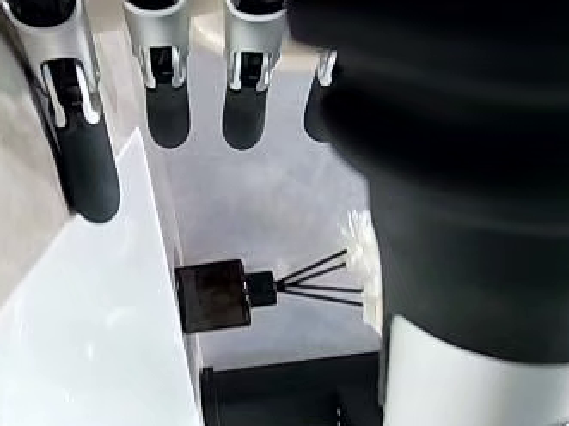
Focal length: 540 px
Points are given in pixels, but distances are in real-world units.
Prompt: Based on this photo, what's the distance between pixel (279, 36) and pixel (420, 327)?
Response: About 8.8 centimetres

Prompt: i need the depth for pixel (420, 327)
Response: About 9.3 centimetres

Prompt: closer one? pixel (33, 363) / pixel (478, 268)
Response: Pixel (478, 268)

Prompt: Are the camera and pixel (434, 194) less than 20 centimetres apart? Answer yes or no.
Response: Yes

Prompt: For this image, is the camera closer to pixel (279, 36) or not, when compared with pixel (537, 383)? Answer yes or no.
Response: No

Prompt: What's the camera's distance to pixel (475, 394)?
Response: About 9.5 centimetres

Prompt: How much distance lies between pixel (478, 268) and pixel (434, 194), point to point?
Response: About 1.6 centimetres

Prompt: What's the length of the vector from pixel (33, 363) to pixel (475, 394)?
Response: About 10.0 centimetres

